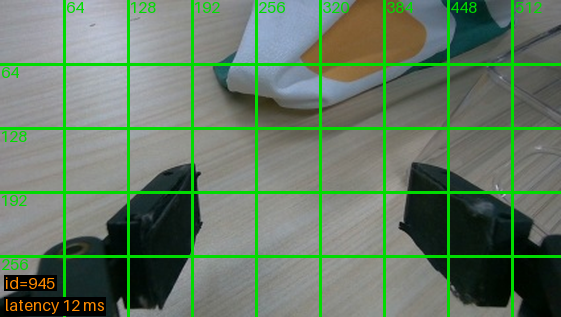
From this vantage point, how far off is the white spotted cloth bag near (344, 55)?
Approx. 18.1 centimeters

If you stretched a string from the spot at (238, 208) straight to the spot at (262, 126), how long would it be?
Approx. 6.1 centimeters

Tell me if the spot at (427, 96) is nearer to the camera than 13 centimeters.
No

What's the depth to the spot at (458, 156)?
Approx. 14.0 centimeters

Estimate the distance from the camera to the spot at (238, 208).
Approx. 14.9 centimeters

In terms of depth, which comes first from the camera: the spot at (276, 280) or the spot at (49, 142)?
The spot at (276, 280)

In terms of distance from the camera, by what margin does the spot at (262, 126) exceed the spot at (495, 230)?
Approx. 12.4 centimeters

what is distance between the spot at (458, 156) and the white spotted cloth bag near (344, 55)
Approx. 9.0 centimeters

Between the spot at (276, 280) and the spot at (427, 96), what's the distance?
Approx. 18.7 centimeters

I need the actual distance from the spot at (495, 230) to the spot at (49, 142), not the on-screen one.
Approx. 20.1 centimeters

